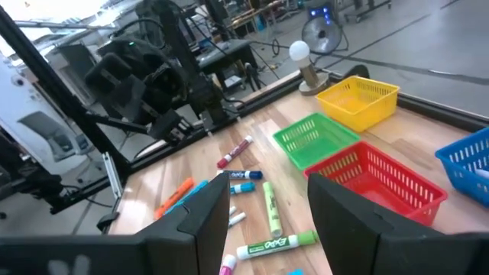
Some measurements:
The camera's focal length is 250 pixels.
The off-center distance of the green-and-white marker at pixel <270, 247> from the gripper centerline is 2.6 cm to the right.
To line up with the red basket at pixel <359, 167>, the gripper must shift right.
The gap from the gripper tips to the blue basket at pixel <464, 156> is around 34.4 cm.
Moving straight along its axis, the tool tip reaches the level of the green-and-white marker at pixel <270, 247> after 18.2 cm.
The gripper, to aim squarely at the green-and-white marker at pixel <270, 247>, must move in the image down.
Ignoring sideways offset, the red basket at pixel <359, 167> is ahead of the fingertips along the tool axis by 26.9 cm.
